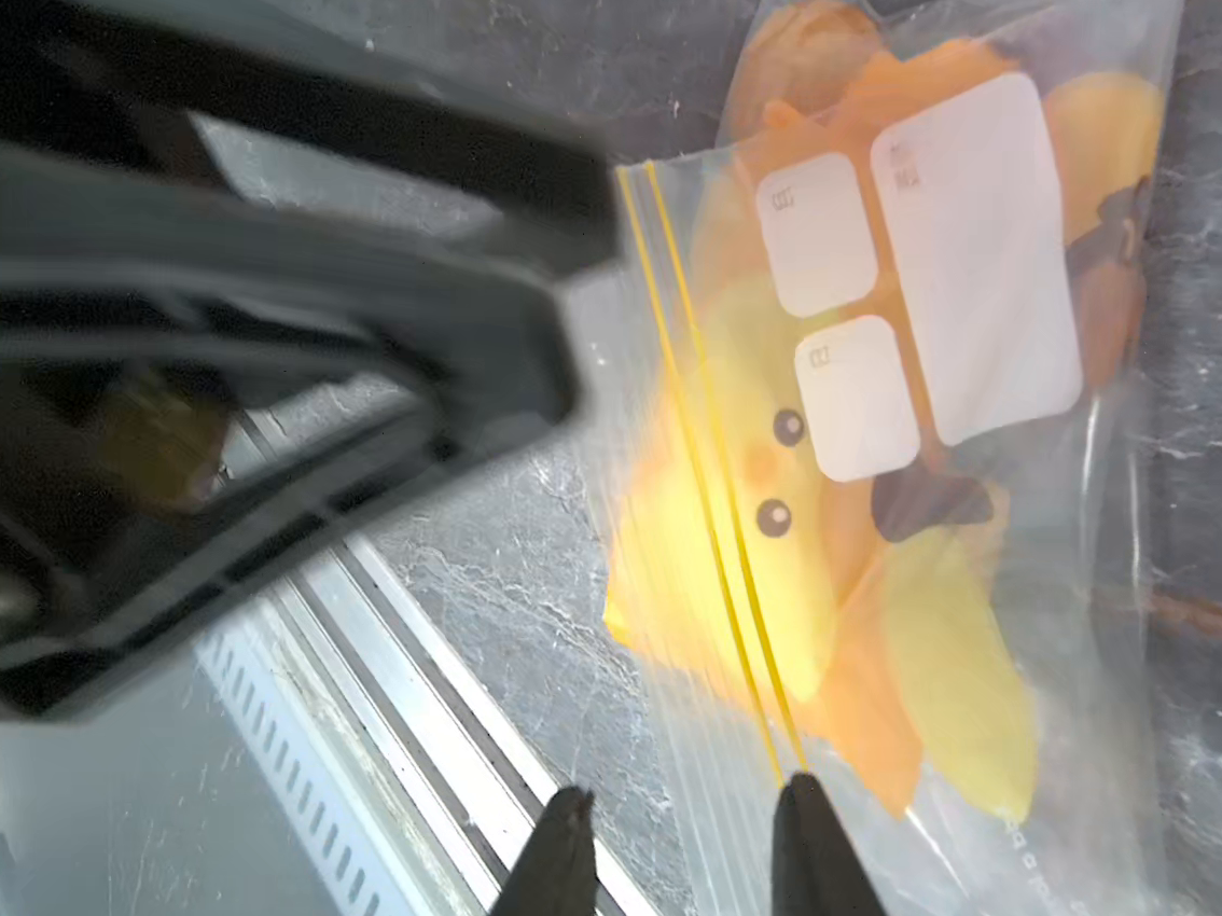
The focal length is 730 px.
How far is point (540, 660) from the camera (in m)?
0.24
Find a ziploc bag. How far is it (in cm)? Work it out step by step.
Location: (860, 324)
Edges: (600, 528), (1138, 530)
Apparent span = sqrt((1138 - 600)**2 + (530 - 528)**2) = 538 px
Actual span ~ 13.8 cm
Depth = focal length * actual span / apparent span = 730 * 13.8 / 538 = 18.7 cm
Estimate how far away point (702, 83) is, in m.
0.20
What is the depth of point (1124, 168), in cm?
14.7
